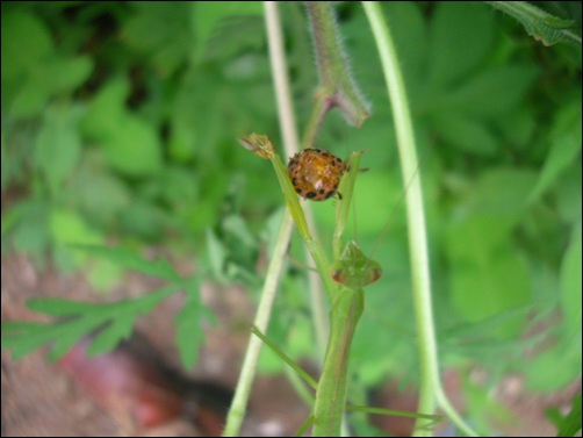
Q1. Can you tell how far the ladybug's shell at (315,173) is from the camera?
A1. ~116 mm

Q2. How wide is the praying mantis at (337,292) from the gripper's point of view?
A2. ~17 mm

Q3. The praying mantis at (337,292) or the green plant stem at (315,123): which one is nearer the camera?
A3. The praying mantis

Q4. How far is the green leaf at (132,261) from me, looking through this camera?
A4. ~161 mm

